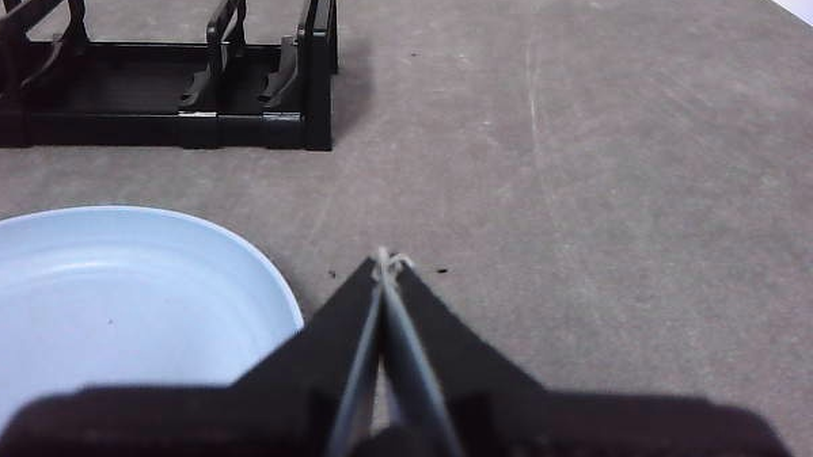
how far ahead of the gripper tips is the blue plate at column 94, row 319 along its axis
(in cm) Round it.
12 cm
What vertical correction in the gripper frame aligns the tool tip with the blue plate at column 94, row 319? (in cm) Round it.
9 cm down
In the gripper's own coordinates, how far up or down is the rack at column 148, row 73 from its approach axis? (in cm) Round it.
3 cm down
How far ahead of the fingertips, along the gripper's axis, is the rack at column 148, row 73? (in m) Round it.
0.32 m
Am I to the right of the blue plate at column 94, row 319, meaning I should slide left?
yes
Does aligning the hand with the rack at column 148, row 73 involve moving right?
no
